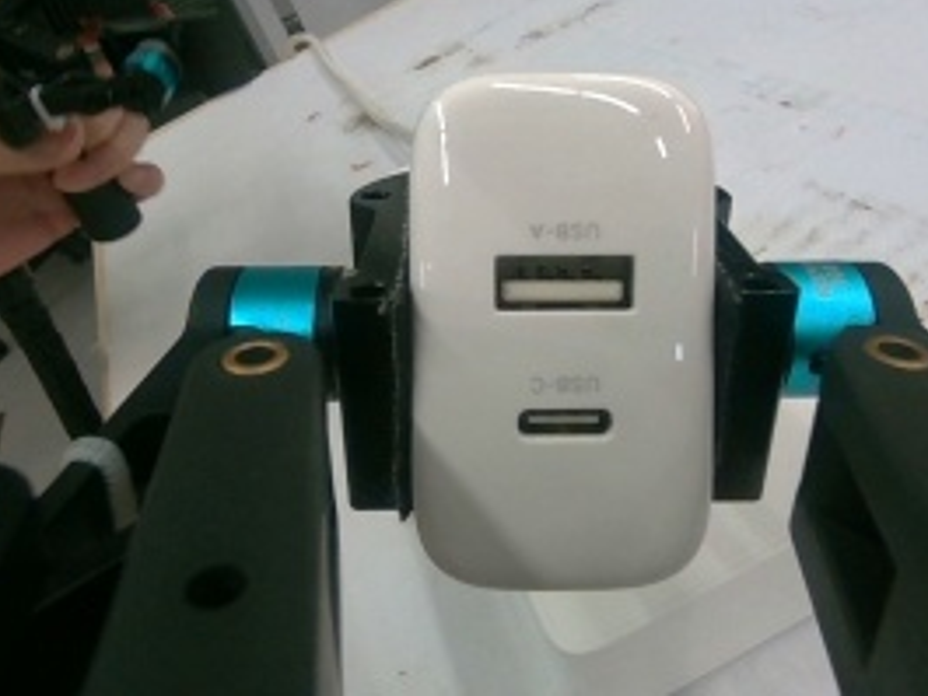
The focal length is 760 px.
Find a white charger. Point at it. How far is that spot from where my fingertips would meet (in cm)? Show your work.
Where the fingertips would meet: at (532, 319), depth ~ 11.2 cm
White charger: at (558, 327), depth ~ 8.3 cm
Forward = object depth - fingertip depth = 8.3 - 11.2 = -2.9 cm
Right of the fingertips ~ 0.1 cm
Down from the fingertips ~ -0.1 cm
Straight-line distance = sqrt(forward**2 + right**2 + down**2) = sqrt((-2.9)**2 + 0.1**2 + (-0.1)**2) = 2.9 cm
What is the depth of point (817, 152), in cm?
27.5
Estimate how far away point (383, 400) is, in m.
0.09
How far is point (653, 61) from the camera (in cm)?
37.4
